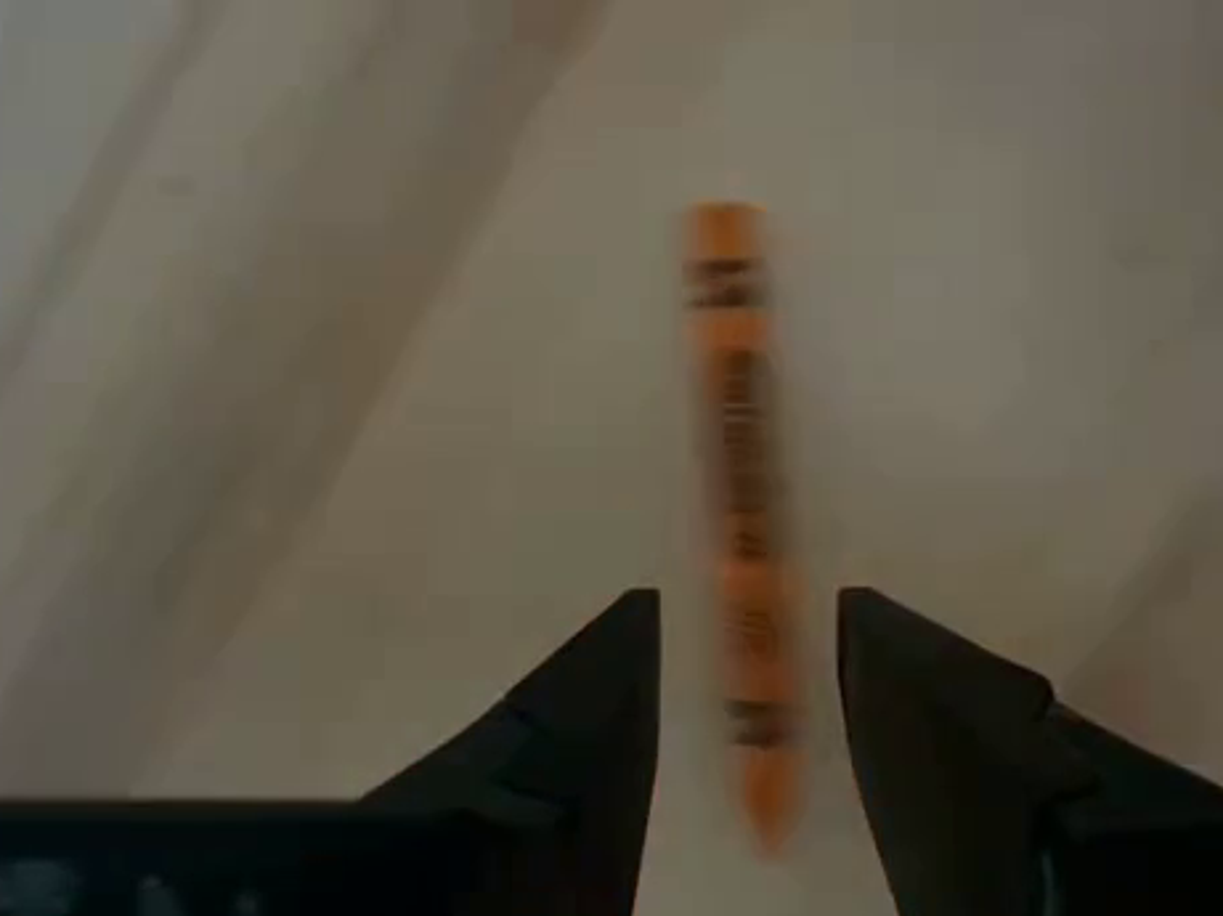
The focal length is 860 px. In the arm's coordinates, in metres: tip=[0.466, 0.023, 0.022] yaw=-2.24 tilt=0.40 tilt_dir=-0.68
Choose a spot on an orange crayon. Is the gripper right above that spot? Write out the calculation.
Orange crayon: pixel (738, 505)
Spot straight below the gripper: (755, 619)
Gap right in the image ~ -0.002 m
Gap up in the image ~ 0.017 m
Image right, in the arm's axes = (cos(yaw), sin(yaw)) = (cos(-2.24), sin(-2.24)) = (-0.620, -0.784)
Image up, in the arm's axes = (-sin(yaw), cos(yaw)) = (0.784, -0.620)
Move = gap right * image right + gap up * image up = -0.002 * (-0.620, -0.784) + 0.017 * (0.784, -0.620) = (0.015, -0.009) m
Target = tip + move = (0.466, 0.023) + (0.015, -0.009) = (0.481, 0.014) m
Distance to move = sqrt(0.015**2 + (-0.009)**2) = 0.017 m
Lined up (within 0.02 m)? 0.017 < 0.02, so yes
